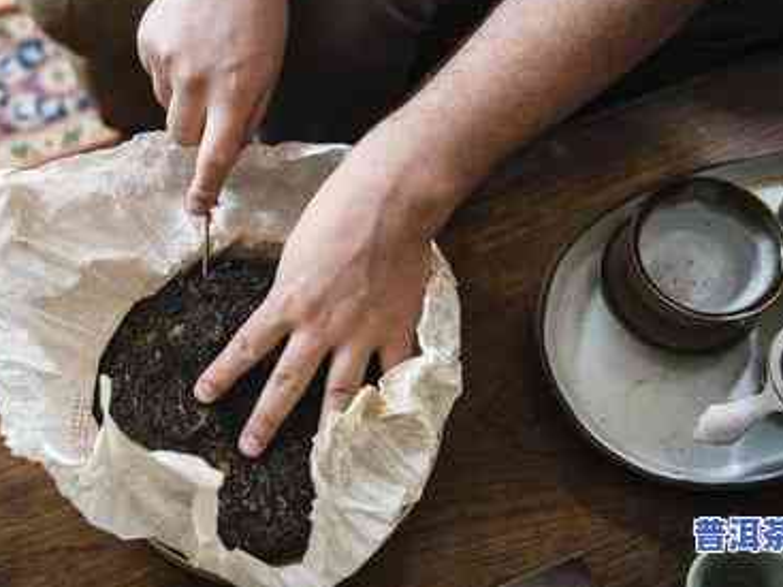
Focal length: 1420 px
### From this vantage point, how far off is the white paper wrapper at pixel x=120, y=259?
about 907 millimeters

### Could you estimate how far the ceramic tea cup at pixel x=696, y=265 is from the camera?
about 884 millimeters

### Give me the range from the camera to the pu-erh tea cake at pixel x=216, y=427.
about 846 millimeters

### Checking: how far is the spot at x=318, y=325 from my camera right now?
about 835 millimeters

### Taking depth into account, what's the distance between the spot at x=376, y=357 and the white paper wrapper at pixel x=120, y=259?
about 179 millimeters

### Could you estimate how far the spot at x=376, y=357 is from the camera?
about 861 millimeters

